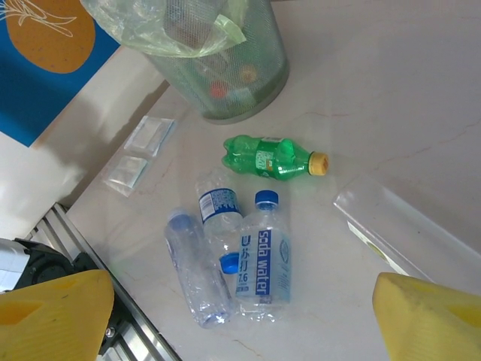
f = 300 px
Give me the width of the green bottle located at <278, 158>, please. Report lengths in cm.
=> 5.5 cm
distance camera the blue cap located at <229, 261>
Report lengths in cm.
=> 37.5 cm
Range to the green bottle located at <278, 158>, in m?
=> 0.403 m
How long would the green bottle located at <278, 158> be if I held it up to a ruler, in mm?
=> 154 mm
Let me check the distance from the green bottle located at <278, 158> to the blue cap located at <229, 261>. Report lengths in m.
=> 0.151 m
